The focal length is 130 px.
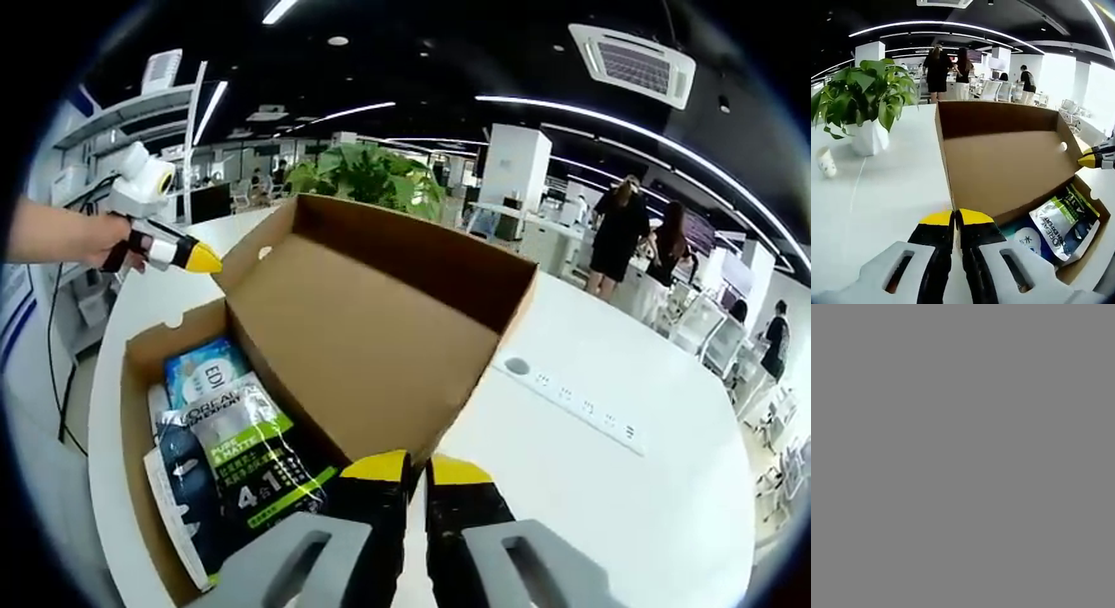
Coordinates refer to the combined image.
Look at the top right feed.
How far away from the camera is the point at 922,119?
25.45 inches

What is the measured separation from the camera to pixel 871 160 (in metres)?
0.35

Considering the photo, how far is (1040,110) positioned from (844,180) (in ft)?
1.76

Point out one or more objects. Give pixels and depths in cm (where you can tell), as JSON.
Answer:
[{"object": "white pot", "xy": [868, 138], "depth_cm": 33.2}, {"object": "small paper cup", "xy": [827, 162]}, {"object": "white table", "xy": [844, 215]}, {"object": "blue pack", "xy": [1025, 237], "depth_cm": 17.8}, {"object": "brown cardboard shoe box", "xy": [1090, 249]}]

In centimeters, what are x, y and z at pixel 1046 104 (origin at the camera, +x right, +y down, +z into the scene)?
(308.4, -173.6, 400.5)

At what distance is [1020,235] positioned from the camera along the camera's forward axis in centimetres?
18.3

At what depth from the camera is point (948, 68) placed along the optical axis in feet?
7.76

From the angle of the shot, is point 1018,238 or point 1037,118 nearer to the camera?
point 1018,238

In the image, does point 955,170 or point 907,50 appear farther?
point 907,50

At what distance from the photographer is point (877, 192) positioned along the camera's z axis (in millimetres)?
262

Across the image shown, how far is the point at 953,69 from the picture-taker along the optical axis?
2444 millimetres

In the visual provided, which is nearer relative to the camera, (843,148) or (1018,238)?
(1018,238)

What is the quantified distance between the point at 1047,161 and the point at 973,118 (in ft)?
0.56

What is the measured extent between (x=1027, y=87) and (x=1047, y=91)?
6.429ft

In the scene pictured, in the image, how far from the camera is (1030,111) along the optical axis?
0.24 metres

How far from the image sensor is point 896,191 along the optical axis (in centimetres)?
27.7

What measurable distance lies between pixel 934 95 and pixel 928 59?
798 millimetres

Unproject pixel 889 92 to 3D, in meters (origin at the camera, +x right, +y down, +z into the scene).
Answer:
(-0.214, -0.175, 0.325)
